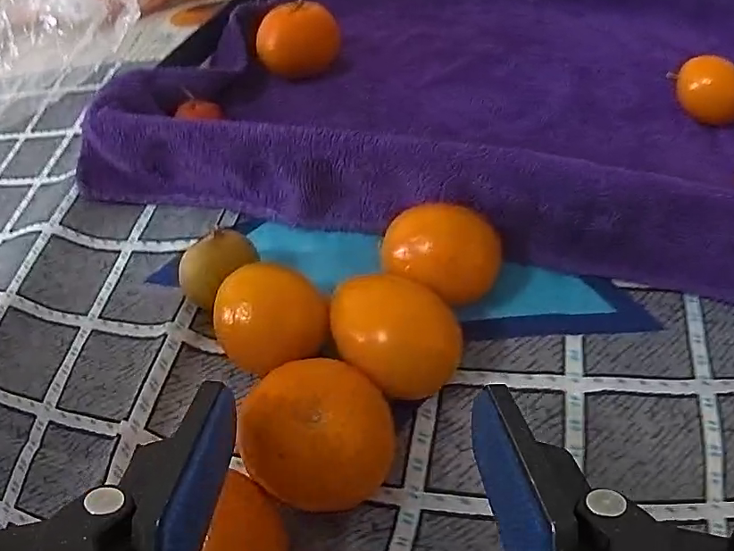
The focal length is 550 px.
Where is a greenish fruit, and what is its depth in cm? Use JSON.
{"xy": [216, 264], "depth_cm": 16.9}
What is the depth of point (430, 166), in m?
0.169
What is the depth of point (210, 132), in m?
0.193
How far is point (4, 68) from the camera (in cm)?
32.7
